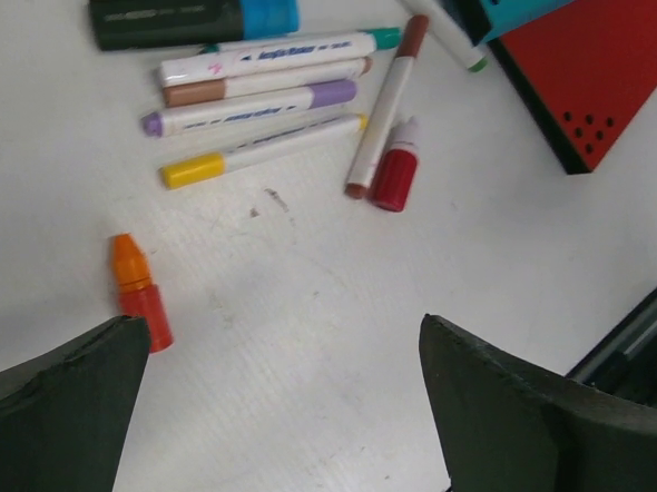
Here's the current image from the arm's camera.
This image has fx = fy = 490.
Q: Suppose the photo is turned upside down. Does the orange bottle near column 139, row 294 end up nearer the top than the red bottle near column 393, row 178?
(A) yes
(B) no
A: A
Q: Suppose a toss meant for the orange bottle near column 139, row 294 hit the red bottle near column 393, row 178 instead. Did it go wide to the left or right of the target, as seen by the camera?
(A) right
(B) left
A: A
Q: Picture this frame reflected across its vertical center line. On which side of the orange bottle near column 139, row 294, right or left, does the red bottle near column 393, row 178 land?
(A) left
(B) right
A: A
